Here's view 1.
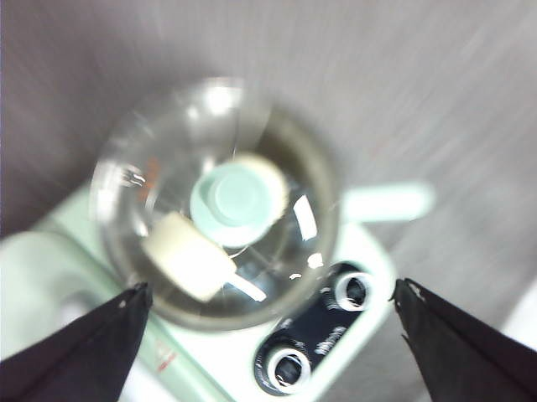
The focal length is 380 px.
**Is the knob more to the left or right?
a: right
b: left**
a

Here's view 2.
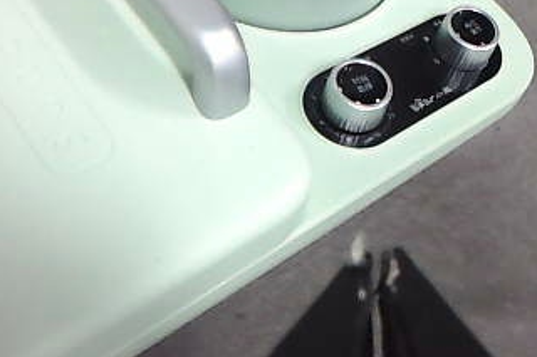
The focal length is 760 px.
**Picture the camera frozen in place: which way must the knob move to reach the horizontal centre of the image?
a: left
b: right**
a

